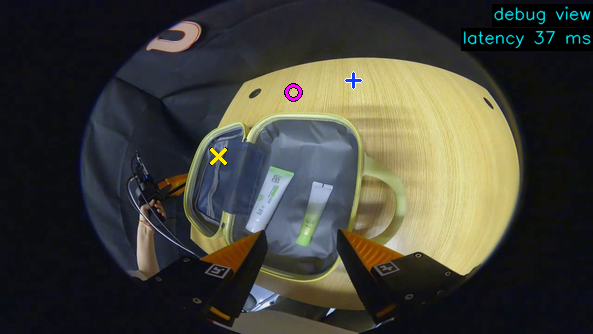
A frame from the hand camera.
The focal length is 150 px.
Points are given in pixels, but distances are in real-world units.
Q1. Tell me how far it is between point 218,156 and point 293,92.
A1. about 303 mm

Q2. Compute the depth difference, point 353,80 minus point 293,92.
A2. about -68 mm

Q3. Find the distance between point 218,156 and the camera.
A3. about 384 mm

